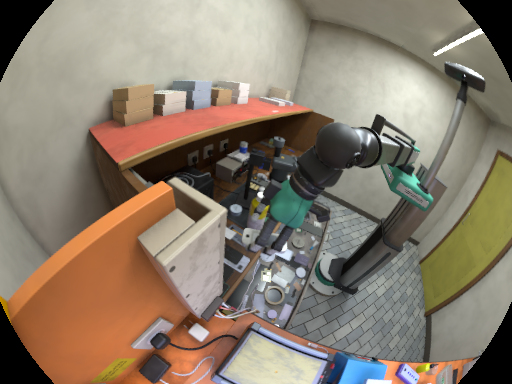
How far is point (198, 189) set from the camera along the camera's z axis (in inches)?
27.60

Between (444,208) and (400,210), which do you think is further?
(444,208)

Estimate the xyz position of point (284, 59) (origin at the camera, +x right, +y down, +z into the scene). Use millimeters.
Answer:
(287, -1336, 1306)

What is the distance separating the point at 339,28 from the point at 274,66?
3.996 feet

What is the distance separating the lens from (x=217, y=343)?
26.4 centimetres

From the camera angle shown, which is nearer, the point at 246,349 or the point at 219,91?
the point at 246,349

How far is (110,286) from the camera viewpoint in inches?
3.74

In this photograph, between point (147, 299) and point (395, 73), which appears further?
point (395, 73)

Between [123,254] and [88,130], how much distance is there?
0.624 metres

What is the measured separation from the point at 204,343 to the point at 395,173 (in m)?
0.965

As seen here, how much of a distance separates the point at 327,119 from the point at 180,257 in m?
1.635

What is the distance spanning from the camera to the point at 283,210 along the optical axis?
0.267 m

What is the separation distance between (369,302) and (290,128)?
197.0cm

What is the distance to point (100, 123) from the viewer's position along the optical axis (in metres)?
0.397

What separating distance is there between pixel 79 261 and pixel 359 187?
2.580 meters

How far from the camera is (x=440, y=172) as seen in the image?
126.4 centimetres

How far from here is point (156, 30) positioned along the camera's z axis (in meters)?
0.358

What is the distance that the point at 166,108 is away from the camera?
0.477 metres

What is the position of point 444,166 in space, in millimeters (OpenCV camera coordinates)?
(2537, -343, 1195)

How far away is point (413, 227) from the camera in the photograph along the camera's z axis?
681 mm

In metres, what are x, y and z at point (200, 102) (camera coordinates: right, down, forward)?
(-0.229, -0.369, 0.598)

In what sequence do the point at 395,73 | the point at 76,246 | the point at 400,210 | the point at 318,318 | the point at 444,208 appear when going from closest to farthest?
the point at 76,246 → the point at 400,210 → the point at 318,318 → the point at 395,73 → the point at 444,208

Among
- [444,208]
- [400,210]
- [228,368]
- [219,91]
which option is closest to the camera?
[228,368]
